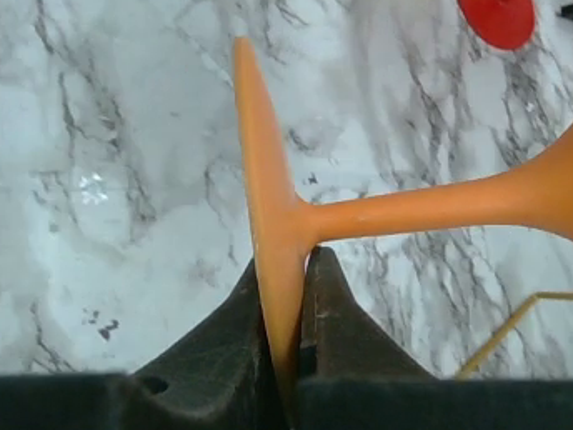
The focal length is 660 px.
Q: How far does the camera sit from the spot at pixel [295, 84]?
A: It's 0.384 meters away.
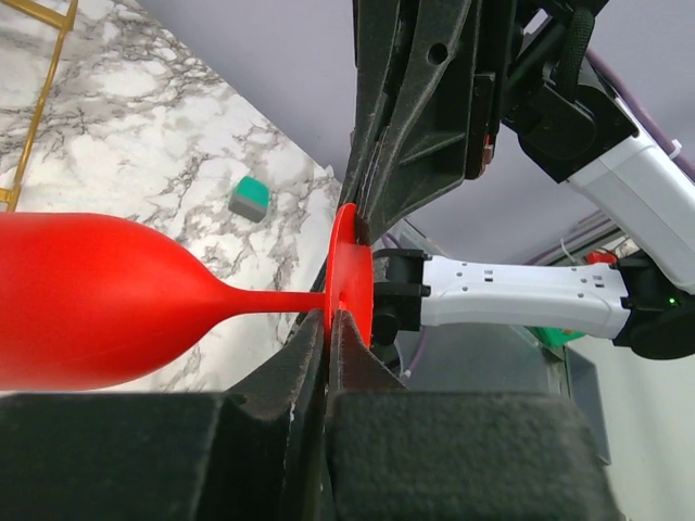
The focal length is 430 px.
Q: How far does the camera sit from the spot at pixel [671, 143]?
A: It's 0.307 meters away.
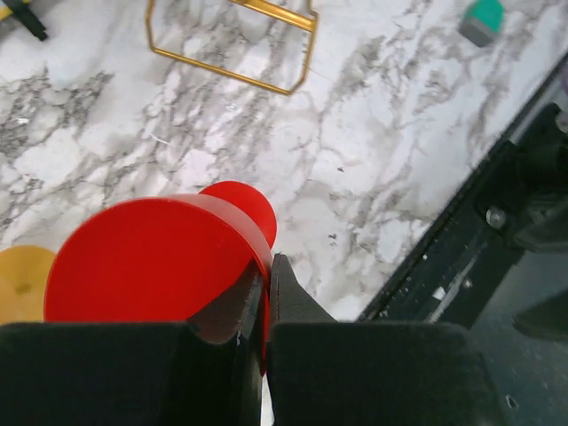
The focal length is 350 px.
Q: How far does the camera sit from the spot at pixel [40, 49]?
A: It's 0.319 meters away.
